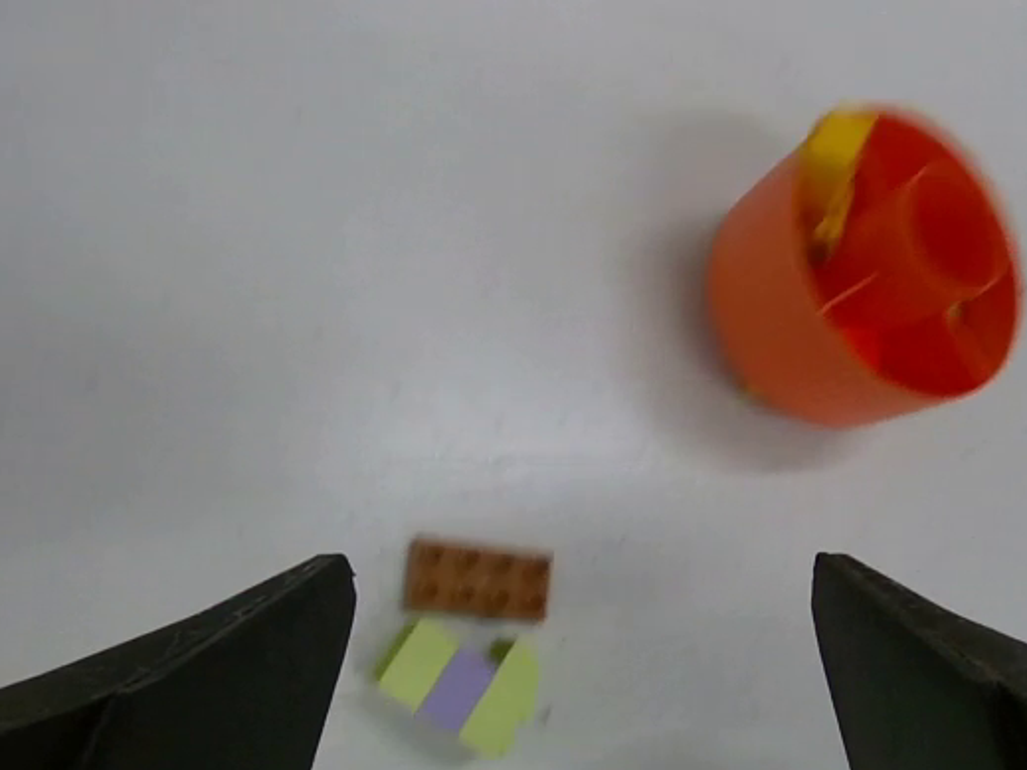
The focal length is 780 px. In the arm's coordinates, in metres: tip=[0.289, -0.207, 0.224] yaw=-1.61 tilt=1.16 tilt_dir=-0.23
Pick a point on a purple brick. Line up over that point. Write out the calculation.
Purple brick: at (467, 673)
Spot straight below the gripper: (394, 625)
Gap right in the picture ~ 0.026 m
Gap up in the picture ~ -0.021 m
Picture right, in the arm's axes = (cos(yaw), sin(yaw)) = (cos(-1.61), sin(-1.61)) = (-0.039, -0.999)
Picture up, in the arm's axes = (-sin(yaw), cos(yaw)) = (0.999, -0.039)
Move = gap right * picture right + gap up * picture up = 0.026 * (-0.039, -0.999) + (-0.021) * (0.999, -0.039) = (-0.022, -0.025) m
Target = tip + move = (0.289, -0.207) + (-0.022, -0.025) = (0.267, -0.232) m
Distance to move = sqrt((-0.022)**2 + (-0.025)**2) = 0.033 m
Lined up before moving (within 0.02 m)? 0.033 >= 0.02, so no
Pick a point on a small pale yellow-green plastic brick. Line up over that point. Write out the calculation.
Small pale yellow-green plastic brick: at (418, 654)
Spot straight below the gripper: (394, 625)
Gap right in the picture ~ 0.006 m
Gap up in the picture ~ -0.013 m
Picture right, in the arm's axes = (cos(yaw), sin(yaw)) = (cos(-1.61), sin(-1.61)) = (-0.039, -0.999)
Picture up, in the arm's axes = (-sin(yaw), cos(yaw)) = (0.999, -0.039)
Move = gap right * picture right + gap up * picture up = 0.006 * (-0.039, -0.999) + (-0.013) * (0.999, -0.039) = (-0.013, -0.005) m
Target = tip + move = (0.289, -0.207) + (-0.013, -0.005) = (0.276, -0.212) m
Distance to move = sqrt((-0.013)**2 + (-0.005)**2) = 0.014 m
Lined up before moving (within 0.02 m)? 0.014 < 0.02, so yes
